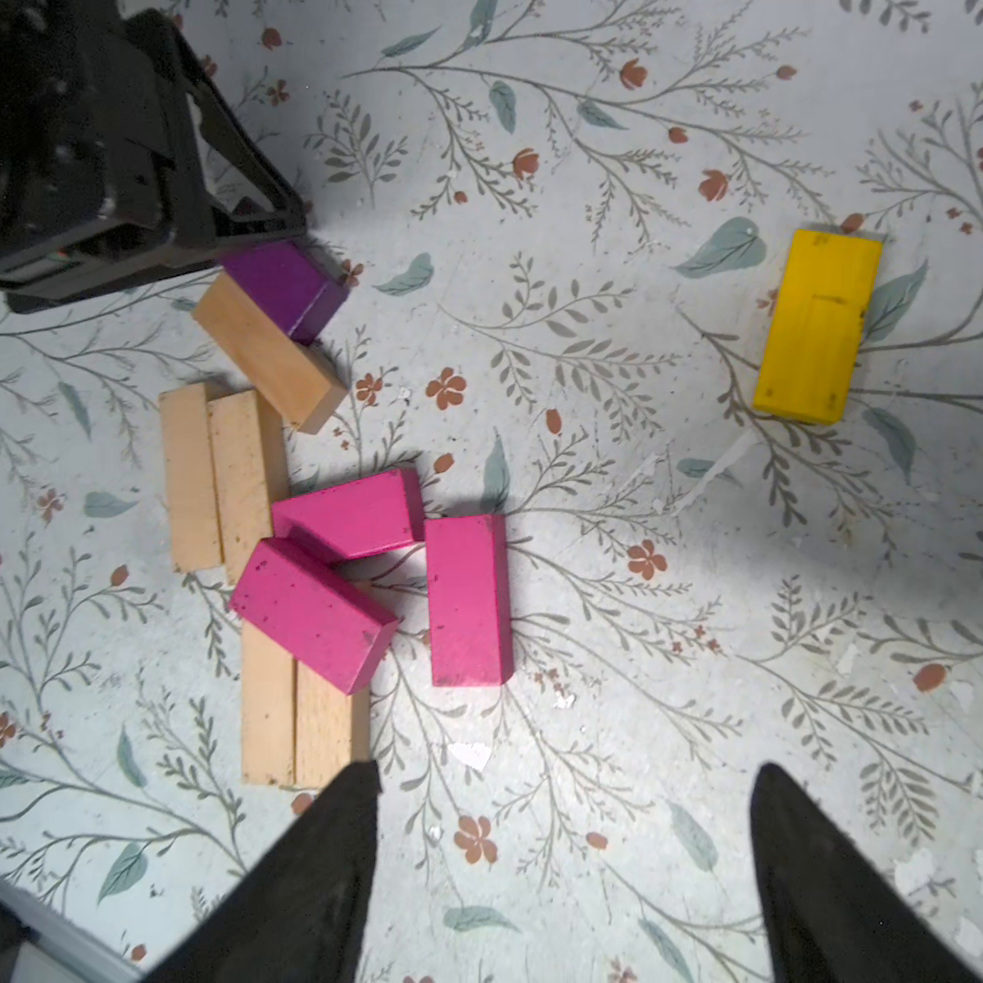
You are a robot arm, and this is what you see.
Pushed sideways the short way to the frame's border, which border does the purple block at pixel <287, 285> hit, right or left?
left
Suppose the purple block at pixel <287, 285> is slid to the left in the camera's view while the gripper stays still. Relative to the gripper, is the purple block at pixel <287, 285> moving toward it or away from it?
away from it
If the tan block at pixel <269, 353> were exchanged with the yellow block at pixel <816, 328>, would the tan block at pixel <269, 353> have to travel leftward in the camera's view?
no
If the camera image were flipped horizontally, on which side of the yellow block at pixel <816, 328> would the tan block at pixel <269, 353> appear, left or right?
right
